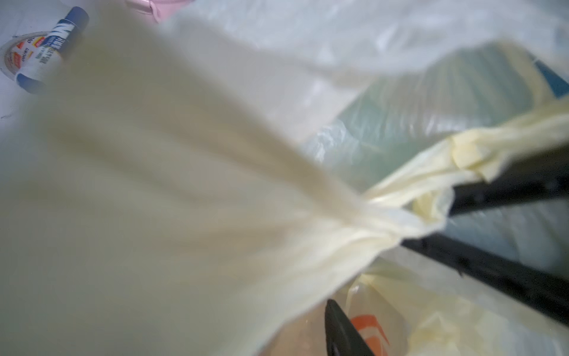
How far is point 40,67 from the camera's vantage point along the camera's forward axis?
180 mm

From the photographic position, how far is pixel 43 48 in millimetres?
187

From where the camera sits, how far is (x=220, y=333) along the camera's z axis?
7.3cm

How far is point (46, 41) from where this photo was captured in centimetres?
19.2

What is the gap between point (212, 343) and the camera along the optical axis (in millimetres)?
68
